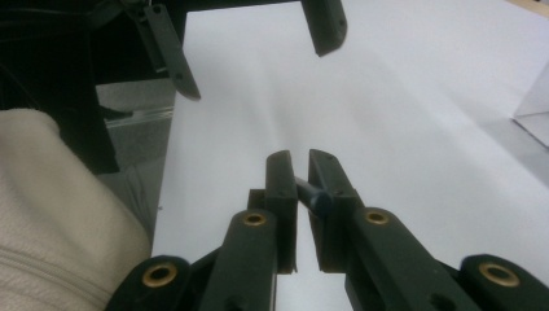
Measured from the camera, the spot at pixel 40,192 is 20 centimeters away.
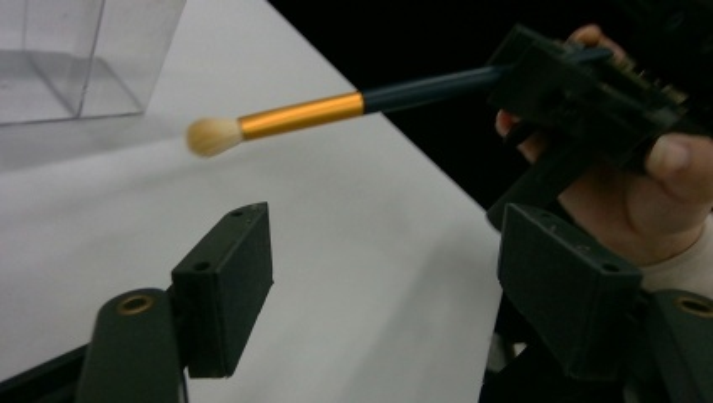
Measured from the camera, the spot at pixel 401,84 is 12 centimeters away.
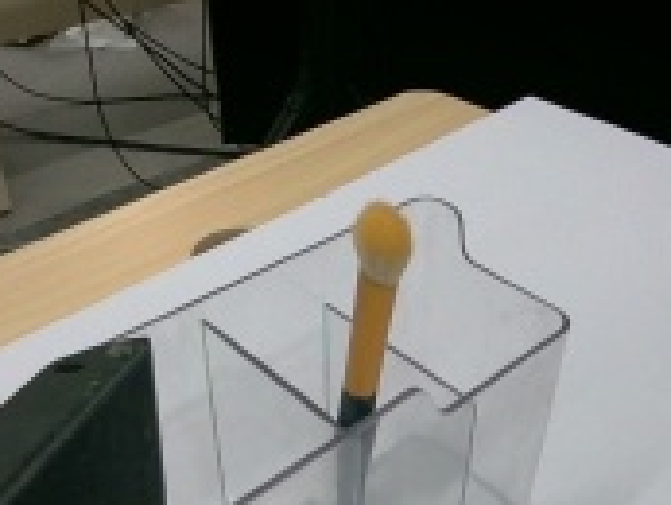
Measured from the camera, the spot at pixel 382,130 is 59 centimeters away.
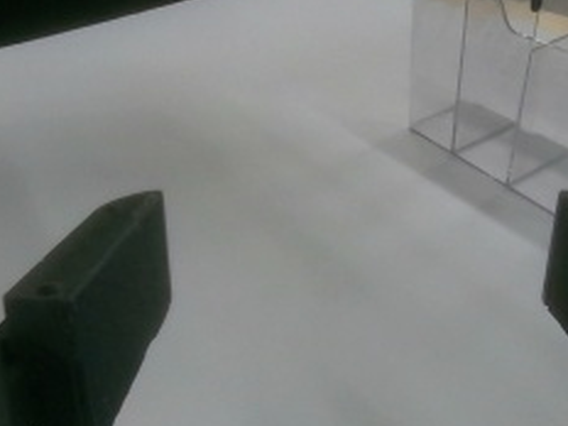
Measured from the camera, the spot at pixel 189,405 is 21 centimeters away.
